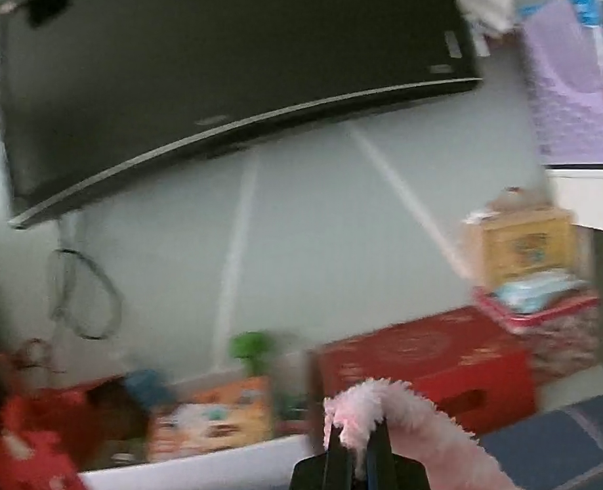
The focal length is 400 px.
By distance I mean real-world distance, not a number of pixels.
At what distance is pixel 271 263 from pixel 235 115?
0.31 metres

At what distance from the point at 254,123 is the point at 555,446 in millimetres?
617

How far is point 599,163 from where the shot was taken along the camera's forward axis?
1.778 feet

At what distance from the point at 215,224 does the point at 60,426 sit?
478 mm

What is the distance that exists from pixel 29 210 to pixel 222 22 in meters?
0.47

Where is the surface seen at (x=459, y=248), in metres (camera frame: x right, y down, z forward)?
(0.323, 0.001, 0.787)

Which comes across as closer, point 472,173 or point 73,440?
point 73,440

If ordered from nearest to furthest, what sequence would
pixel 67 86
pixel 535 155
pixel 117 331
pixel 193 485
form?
pixel 193 485
pixel 67 86
pixel 535 155
pixel 117 331

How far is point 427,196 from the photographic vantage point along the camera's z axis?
0.78m

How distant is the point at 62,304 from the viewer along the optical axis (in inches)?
31.80

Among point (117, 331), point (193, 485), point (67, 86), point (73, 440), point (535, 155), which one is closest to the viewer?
point (193, 485)

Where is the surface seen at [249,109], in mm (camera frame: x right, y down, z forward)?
(-85, -215, 609)

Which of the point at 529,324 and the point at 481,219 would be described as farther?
the point at 481,219

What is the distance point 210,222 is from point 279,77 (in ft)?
1.05

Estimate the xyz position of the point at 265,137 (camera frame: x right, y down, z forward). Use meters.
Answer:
(-0.061, -0.176, 0.644)

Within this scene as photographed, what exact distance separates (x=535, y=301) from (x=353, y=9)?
0.58 metres

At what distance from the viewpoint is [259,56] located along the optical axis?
1.968ft

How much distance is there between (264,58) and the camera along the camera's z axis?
60.0cm

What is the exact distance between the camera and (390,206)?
2.562 feet

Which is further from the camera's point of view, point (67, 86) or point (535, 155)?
point (535, 155)

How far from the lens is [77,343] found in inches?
31.81

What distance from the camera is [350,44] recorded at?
1.952ft

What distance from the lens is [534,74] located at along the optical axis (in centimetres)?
65.9
